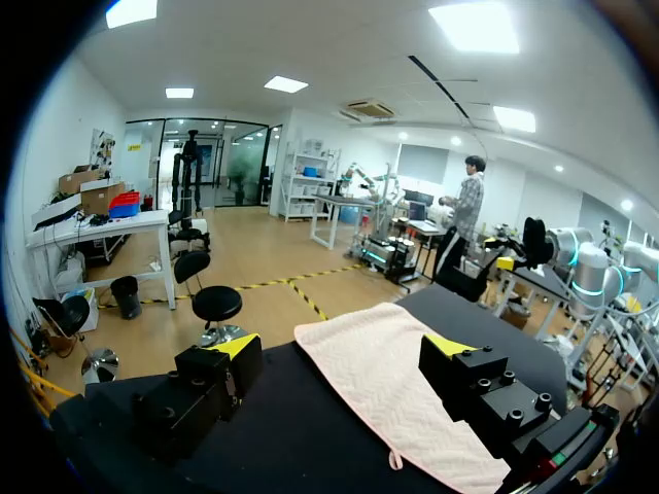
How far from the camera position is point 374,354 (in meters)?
0.430

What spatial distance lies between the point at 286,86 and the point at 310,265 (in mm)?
2427

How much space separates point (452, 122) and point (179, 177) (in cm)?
409.4

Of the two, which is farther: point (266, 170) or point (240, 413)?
point (266, 170)

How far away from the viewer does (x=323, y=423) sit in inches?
10.43

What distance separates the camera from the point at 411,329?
0.526 m

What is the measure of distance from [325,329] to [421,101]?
334.1 cm

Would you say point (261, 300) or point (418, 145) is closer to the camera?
point (261, 300)

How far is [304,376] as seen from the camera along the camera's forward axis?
349 mm

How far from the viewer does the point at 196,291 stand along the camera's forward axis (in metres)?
1.548

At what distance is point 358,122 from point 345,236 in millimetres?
2273

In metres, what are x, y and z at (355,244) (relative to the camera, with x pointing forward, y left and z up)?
(2.967, -0.236, 0.146)

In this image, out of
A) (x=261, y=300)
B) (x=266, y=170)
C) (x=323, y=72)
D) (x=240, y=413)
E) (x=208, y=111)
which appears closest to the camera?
(x=240, y=413)

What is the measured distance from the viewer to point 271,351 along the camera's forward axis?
387 millimetres

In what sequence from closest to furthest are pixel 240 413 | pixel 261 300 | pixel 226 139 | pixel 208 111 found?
1. pixel 240 413
2. pixel 261 300
3. pixel 208 111
4. pixel 226 139

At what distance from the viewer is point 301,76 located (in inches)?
82.78

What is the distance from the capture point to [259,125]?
365.1 cm

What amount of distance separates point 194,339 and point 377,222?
2.405 m

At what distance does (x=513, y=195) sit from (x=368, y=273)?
3397 millimetres

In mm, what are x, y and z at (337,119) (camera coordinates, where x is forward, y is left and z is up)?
(3605, 23, 2590)

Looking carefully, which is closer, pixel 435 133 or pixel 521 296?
pixel 521 296

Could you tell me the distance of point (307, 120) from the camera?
332.5 cm

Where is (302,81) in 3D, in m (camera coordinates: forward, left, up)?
(2.225, 0.487, 2.336)
